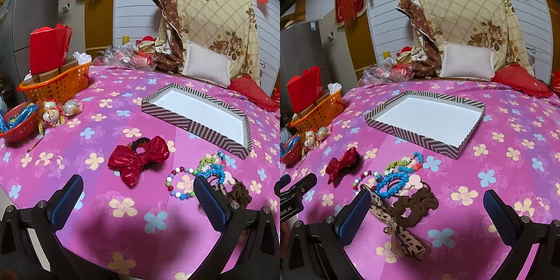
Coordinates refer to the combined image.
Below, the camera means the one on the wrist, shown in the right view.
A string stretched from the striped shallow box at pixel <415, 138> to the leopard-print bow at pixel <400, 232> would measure 20 cm.
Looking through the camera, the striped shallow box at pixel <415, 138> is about 31 cm away.
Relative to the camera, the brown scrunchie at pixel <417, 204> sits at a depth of 18 cm.
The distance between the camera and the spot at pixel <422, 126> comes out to 38 cm.
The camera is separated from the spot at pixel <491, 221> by 16 cm.
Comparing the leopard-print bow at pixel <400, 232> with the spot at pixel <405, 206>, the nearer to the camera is the leopard-print bow at pixel <400, 232>.
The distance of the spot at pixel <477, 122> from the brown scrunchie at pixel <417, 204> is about 26 cm.
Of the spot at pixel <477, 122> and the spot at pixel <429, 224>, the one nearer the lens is the spot at pixel <429, 224>.
